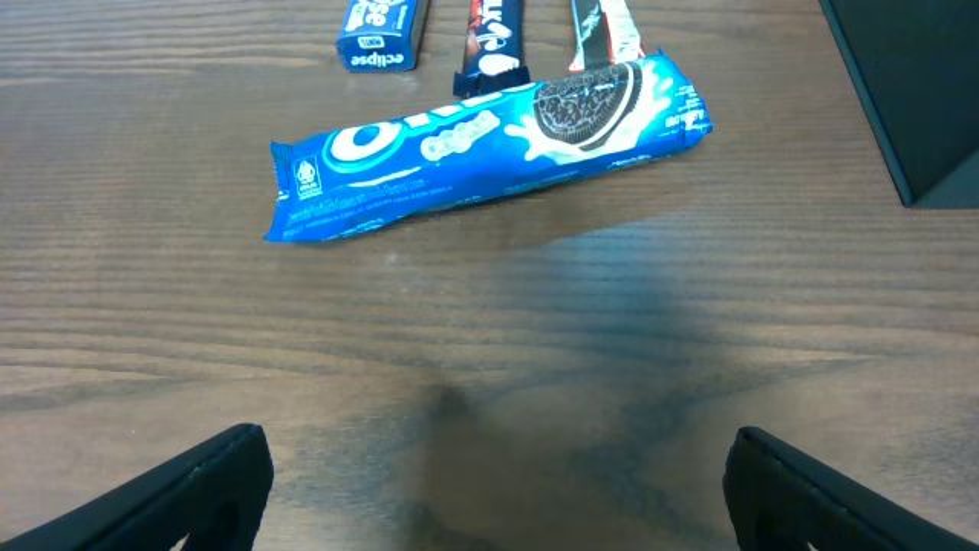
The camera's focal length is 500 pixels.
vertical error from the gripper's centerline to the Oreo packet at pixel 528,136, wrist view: 4 centimetres up
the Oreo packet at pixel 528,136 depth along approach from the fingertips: 13 centimetres
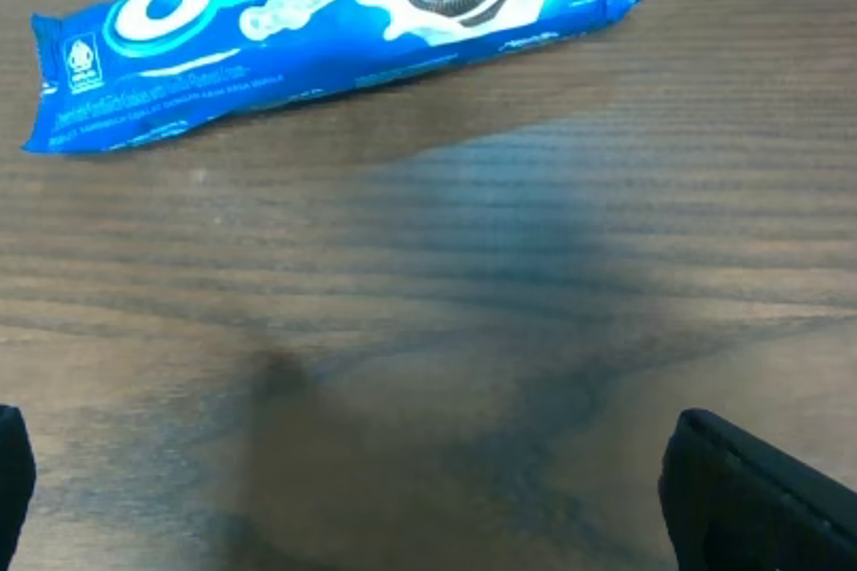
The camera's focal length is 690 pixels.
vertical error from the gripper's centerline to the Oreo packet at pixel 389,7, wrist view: 4 centimetres up
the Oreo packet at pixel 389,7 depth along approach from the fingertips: 13 centimetres
